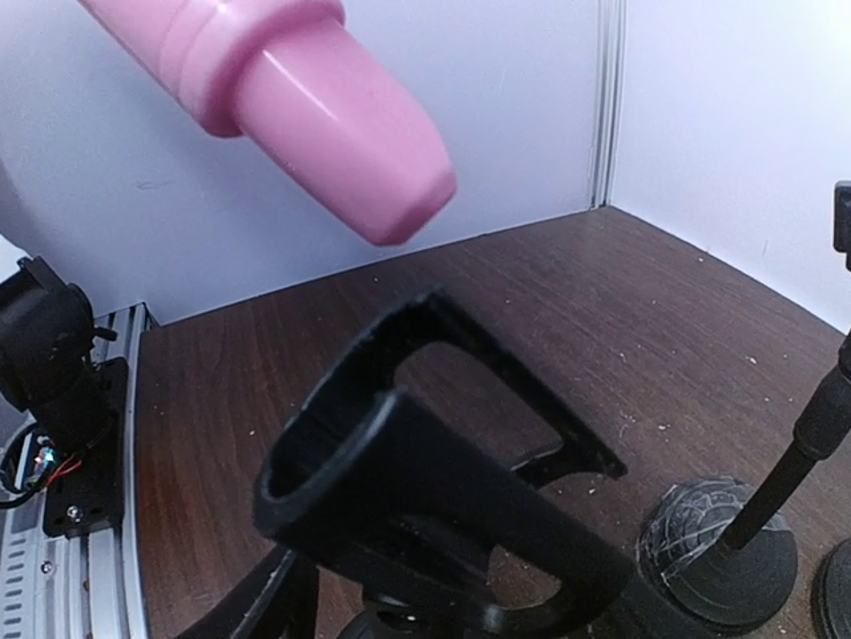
In gripper coordinates, the offset from the fingertips to the pink microphone at pixel column 273, row 72 is 0.9 inches left, 3.8 inches up and 0.1 inches back.
